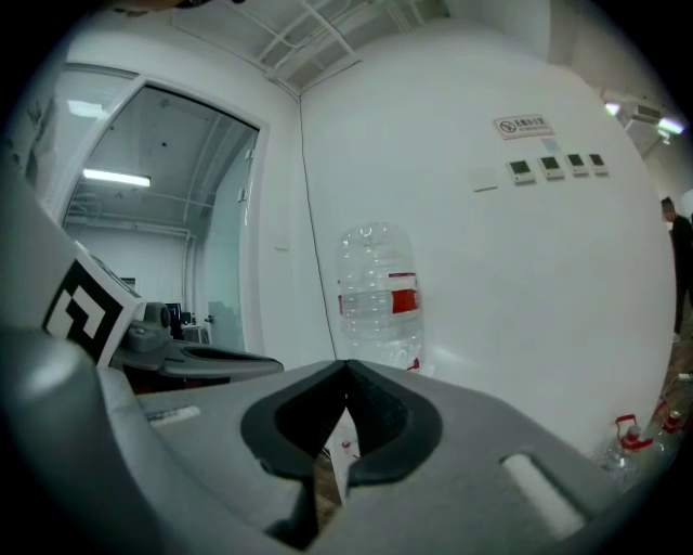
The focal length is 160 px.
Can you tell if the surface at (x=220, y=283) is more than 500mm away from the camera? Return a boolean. True
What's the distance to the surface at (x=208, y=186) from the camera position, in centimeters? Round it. 211cm.
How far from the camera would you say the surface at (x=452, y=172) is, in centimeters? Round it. 49cm.
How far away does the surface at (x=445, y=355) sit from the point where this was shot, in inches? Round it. 20in.
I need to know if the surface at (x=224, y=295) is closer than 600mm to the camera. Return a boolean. False
